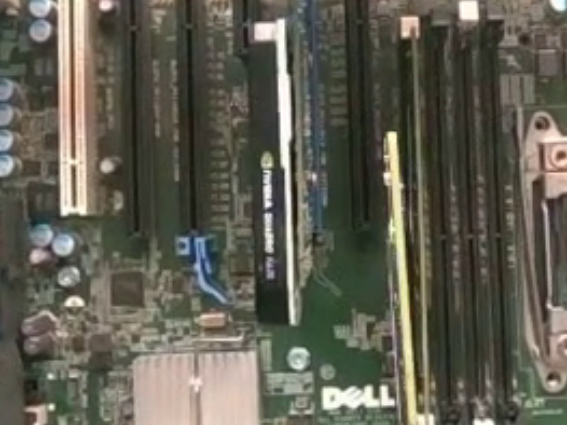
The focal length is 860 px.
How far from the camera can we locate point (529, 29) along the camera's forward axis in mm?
311

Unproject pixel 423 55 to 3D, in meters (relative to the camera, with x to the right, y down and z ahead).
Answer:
(0.051, -0.058, 0.307)

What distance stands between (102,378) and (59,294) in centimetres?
3.4

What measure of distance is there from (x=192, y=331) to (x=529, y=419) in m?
0.127

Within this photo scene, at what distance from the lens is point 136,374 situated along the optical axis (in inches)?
12.15

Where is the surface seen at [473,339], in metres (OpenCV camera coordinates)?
(0.069, 0.046, 0.310)

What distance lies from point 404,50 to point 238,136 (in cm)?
6.8

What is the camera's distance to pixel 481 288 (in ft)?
1.019

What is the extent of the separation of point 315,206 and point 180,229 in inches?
1.95

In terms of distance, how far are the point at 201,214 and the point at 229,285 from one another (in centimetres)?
2.8

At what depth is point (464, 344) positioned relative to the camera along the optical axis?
31.0 cm

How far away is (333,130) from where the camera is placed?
0.315 meters

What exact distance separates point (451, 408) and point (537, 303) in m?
0.049

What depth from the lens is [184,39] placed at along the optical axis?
31.0 cm

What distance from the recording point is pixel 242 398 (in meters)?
0.308

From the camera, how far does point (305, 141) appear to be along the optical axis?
10.55 inches

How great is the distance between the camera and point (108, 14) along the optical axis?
12.19 inches

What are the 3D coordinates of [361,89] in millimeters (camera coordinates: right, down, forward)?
(28, -45, 308)
